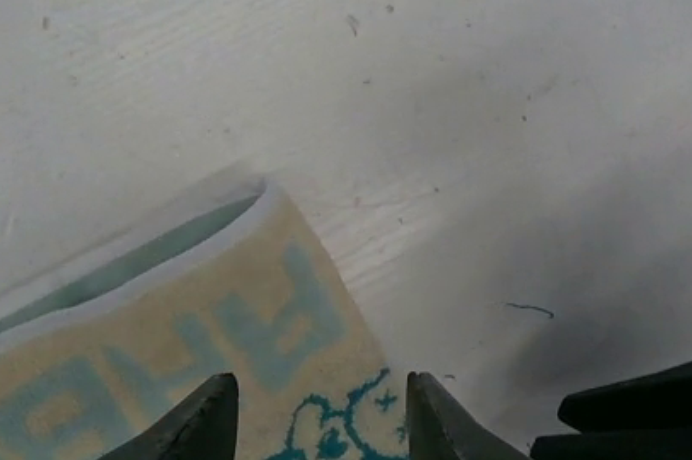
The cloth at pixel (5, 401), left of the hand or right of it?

left

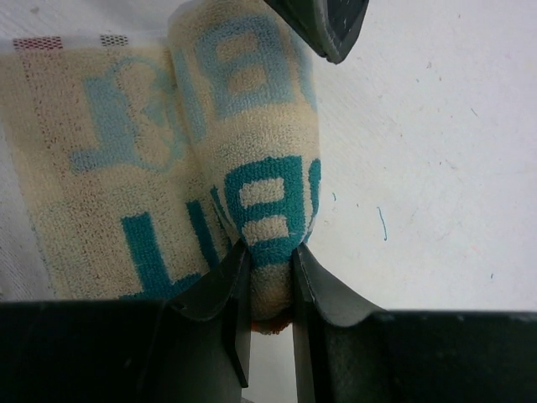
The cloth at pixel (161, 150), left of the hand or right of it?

left

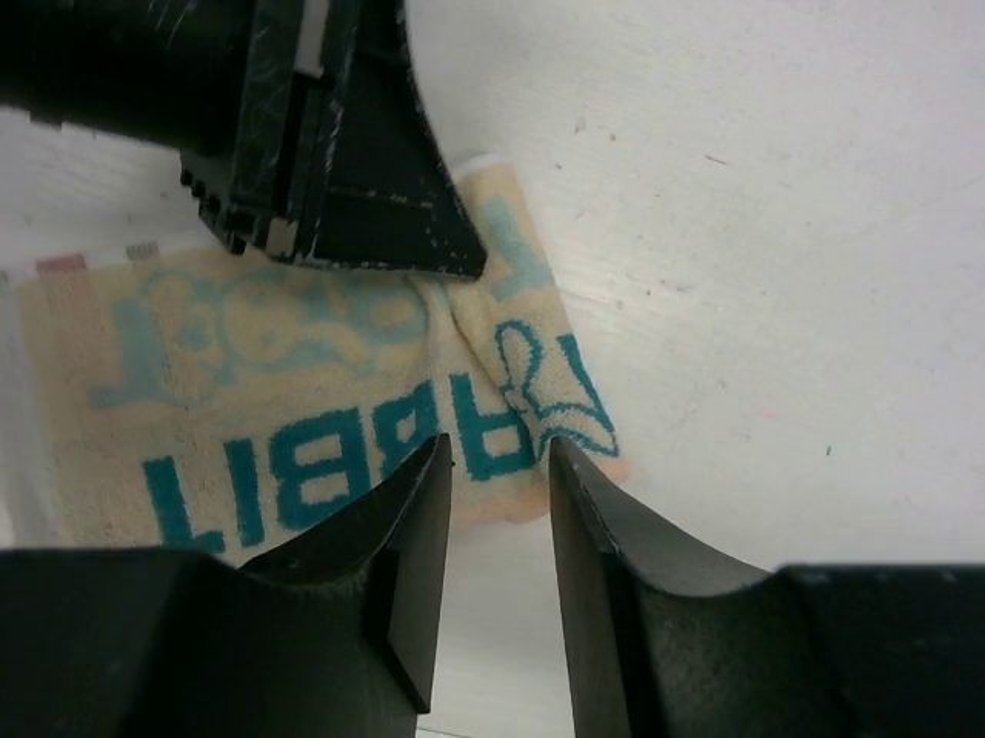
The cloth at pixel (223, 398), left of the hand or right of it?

left

